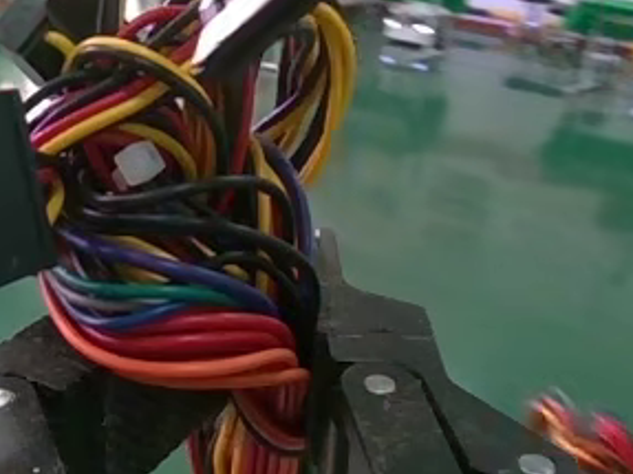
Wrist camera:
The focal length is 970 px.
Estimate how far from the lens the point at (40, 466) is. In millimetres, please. Approx. 98mm.
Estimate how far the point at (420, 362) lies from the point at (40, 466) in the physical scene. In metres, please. Approx. 0.048m.
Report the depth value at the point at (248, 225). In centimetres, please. Approx. 13.4cm.
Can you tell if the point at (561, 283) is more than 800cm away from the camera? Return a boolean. False
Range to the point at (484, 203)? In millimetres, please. Approx. 4101mm.
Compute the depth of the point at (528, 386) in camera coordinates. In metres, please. Approx. 2.803m.
